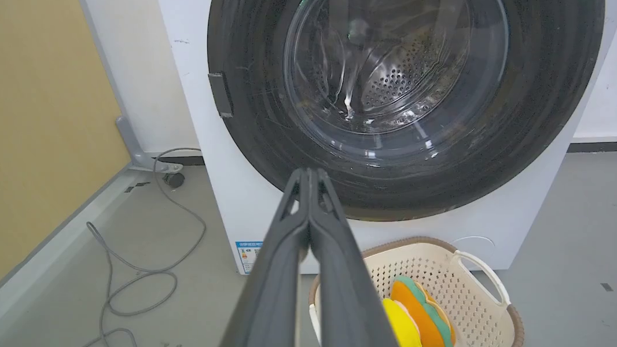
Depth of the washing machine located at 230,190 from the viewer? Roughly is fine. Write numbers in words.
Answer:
Five hundred twenty-five millimetres
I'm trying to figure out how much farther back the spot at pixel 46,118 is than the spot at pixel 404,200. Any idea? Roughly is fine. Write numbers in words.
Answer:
Two hundred seventy-three millimetres
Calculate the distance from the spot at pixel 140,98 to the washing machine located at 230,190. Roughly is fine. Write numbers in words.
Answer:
Seven hundred fourteen millimetres
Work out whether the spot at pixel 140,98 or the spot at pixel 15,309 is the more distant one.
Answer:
The spot at pixel 140,98
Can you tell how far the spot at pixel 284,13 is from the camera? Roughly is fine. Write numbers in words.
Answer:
Three hundred fifty-three millimetres
